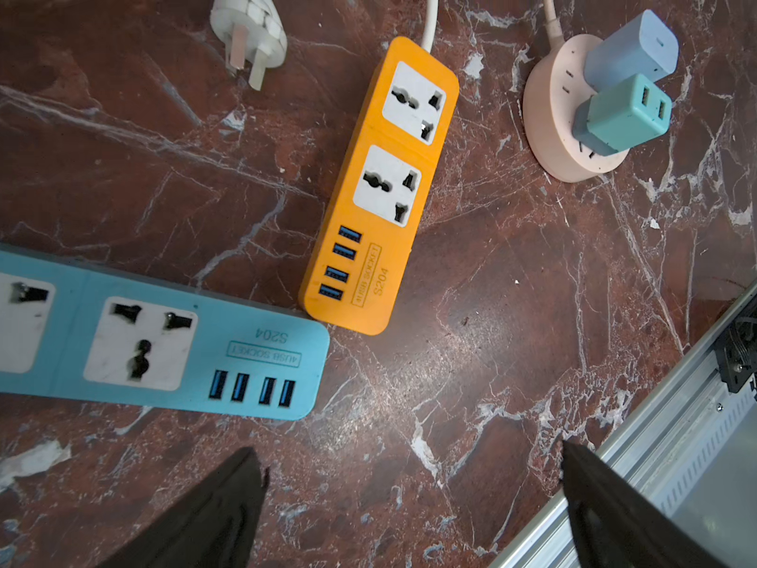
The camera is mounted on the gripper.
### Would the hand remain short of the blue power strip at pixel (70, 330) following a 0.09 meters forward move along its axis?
nope

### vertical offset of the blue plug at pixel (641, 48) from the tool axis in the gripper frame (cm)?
up 12.3 centimeters

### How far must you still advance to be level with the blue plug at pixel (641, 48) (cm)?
19.2 centimeters

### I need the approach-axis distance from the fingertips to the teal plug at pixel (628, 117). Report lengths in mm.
169 millimeters

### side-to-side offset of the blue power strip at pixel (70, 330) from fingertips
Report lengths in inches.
left 5.4 inches

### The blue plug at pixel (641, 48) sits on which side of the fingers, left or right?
right

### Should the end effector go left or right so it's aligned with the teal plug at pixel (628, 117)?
right

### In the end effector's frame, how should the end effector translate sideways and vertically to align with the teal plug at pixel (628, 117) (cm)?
right 14.3 centimeters and up 8.5 centimeters

